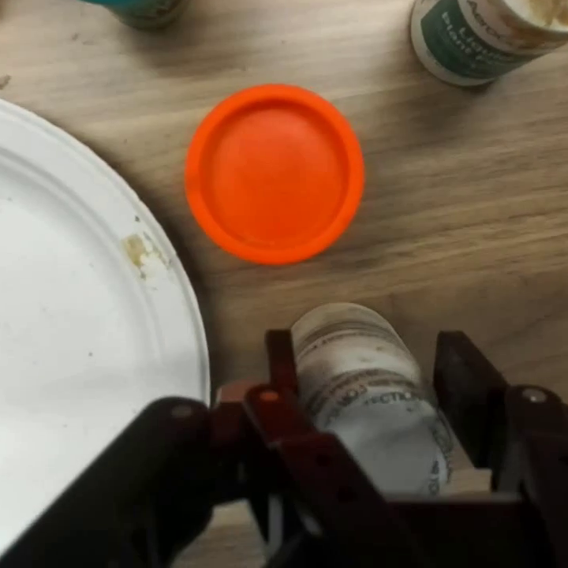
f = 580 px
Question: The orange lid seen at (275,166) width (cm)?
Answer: around 5.0 centimetres

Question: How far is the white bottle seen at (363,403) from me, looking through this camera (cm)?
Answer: around 15.1 centimetres

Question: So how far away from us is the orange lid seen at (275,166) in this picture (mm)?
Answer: around 166 millimetres

